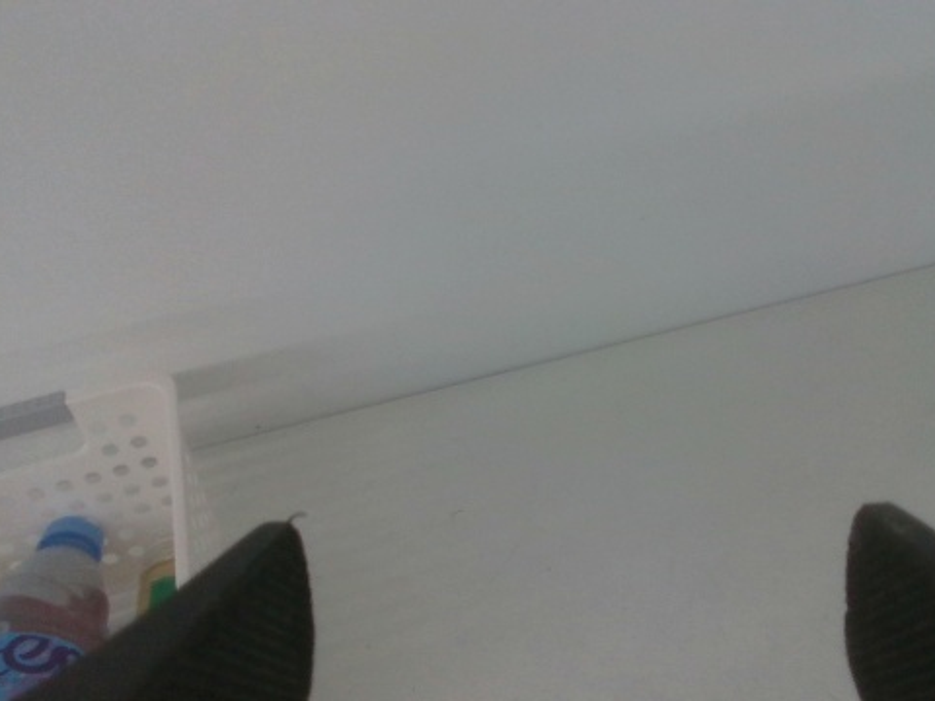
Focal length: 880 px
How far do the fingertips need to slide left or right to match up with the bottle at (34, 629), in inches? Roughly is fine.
10 inches to the left.
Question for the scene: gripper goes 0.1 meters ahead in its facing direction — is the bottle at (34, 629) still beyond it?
Yes.
